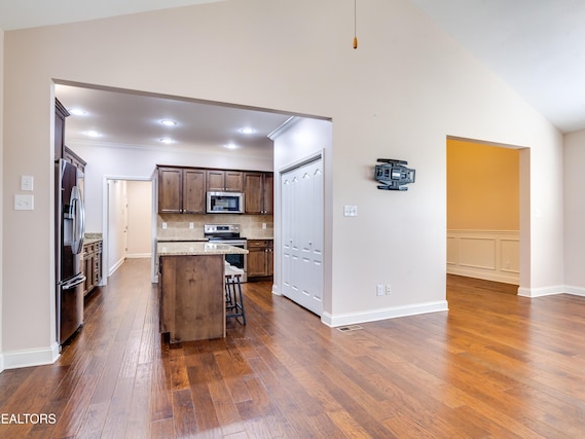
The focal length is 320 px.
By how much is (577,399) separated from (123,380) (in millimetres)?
3054

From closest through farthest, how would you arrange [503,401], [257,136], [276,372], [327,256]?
1. [503,401]
2. [276,372]
3. [327,256]
4. [257,136]

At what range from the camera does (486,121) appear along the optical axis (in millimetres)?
4531

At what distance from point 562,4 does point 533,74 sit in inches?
43.3

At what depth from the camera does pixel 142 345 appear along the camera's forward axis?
302 cm

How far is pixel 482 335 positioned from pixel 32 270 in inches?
162

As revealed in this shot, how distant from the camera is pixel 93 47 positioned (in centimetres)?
269

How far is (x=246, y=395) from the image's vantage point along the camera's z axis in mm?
2148

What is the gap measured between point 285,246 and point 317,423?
130 inches

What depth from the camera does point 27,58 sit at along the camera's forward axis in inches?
101

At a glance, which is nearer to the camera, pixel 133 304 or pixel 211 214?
pixel 133 304

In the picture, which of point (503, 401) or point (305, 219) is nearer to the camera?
point (503, 401)

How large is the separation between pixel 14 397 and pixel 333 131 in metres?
3.43

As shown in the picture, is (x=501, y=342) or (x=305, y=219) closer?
(x=501, y=342)

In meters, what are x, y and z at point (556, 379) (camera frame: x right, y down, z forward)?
(1.91, 1.16, 2.35)

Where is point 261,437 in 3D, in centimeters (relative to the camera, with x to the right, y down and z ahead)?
(-16, 115, 171)

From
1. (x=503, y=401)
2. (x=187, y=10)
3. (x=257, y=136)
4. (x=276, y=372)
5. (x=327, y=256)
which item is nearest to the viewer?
(x=503, y=401)

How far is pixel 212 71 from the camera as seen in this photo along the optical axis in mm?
3023

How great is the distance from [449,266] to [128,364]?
21.9ft

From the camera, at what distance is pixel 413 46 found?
4.01m

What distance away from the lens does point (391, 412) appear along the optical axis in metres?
1.95

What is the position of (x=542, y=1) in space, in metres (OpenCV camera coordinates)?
(2.57, -2.24, 3.34)

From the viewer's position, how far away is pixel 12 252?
252 centimetres
